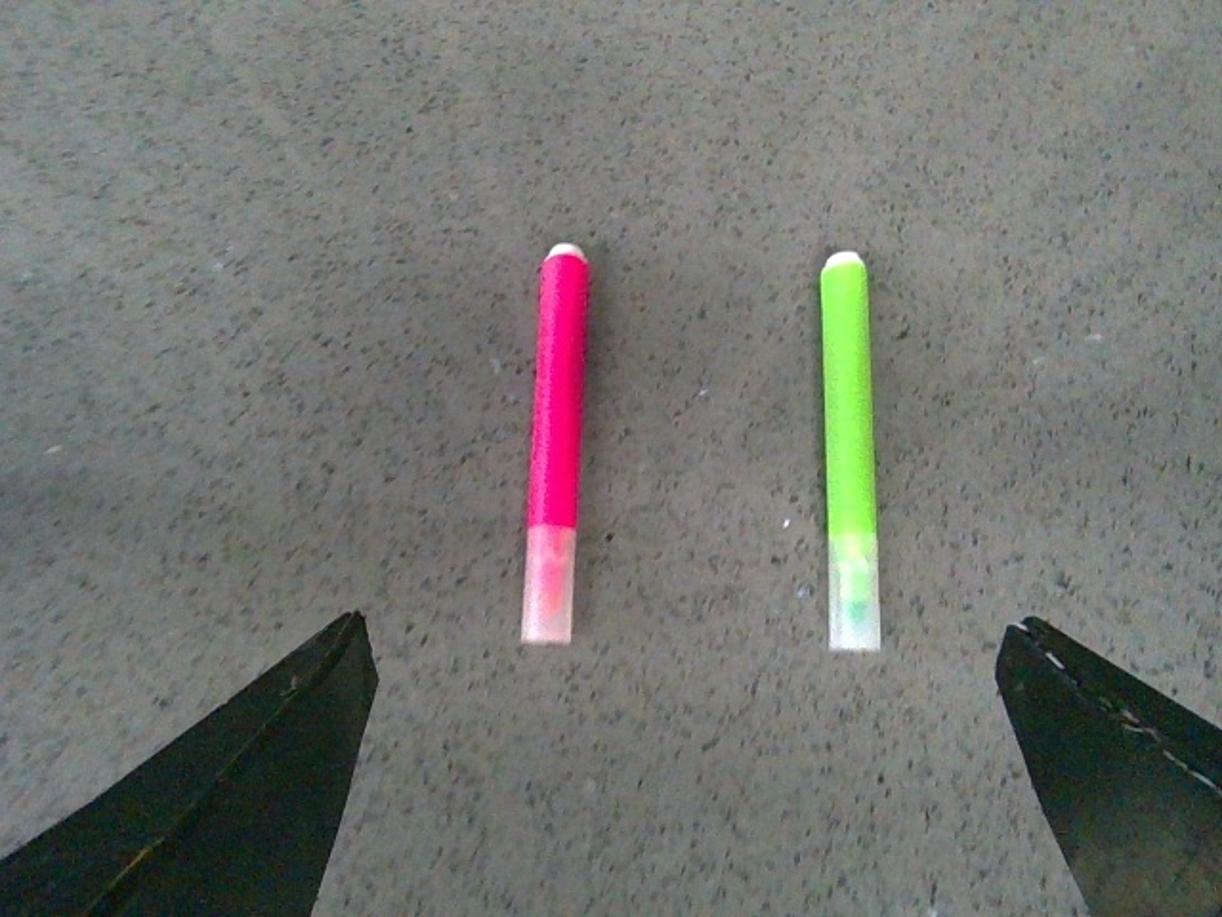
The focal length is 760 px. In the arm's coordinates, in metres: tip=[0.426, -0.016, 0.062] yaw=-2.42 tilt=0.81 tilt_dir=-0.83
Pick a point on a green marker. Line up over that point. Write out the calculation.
Green marker: pixel (854, 621)
Spot straight below the gripper: (641, 668)
Offset right in the image: about 0.064 m
Offset up in the image: about 0.015 m
Image right, in the arm's axes = (cos(yaw), sin(yaw)) = (cos(-2.42), sin(-2.42)) = (-0.751, -0.661)
Image up, in the arm's axes = (-sin(yaw), cos(yaw)) = (0.661, -0.751)
Move = offset right * image right + offset up * image up = 0.064 * (-0.751, -0.661) + 0.015 * (0.661, -0.751) = (-0.038, -0.054) m
Target = tip + move = (0.426, -0.016) + (-0.038, -0.054) = (0.388, -0.070) m
Distance to move = sqrt((-0.038)^2 + (-0.054)^2) = 0.066 m
Lined up to begin with (within 0.02 m)? 0.066 >= 0.02, so no
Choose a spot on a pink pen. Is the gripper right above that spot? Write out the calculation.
Pink pen: pixel (566, 272)
Spot straight below the gripper: (641, 668)
Offset right in the image: about -0.027 m
Offset up in the image: about 0.124 m
Image right, in the arm's axes = (cos(yaw), sin(yaw)) = (cos(-2.42), sin(-2.42)) = (-0.751, -0.661)
Image up, in the arm's axes = (-sin(yaw), cos(yaw)) = (0.661, -0.751)
Move = offset right * image right + offset up * image up = -0.027 * (-0.751, -0.661) + 0.124 * (0.661, -0.751) = (0.102, -0.075) m
Target = tip + move = (0.426, -0.016) + (0.102, -0.075) = (0.528, -0.091) m
Distance to move = sqrt(0.102^2 + (-0.075)^2) = 0.127 m
Lined up (within 0.02 m)? 0.127 >= 0.02, so no
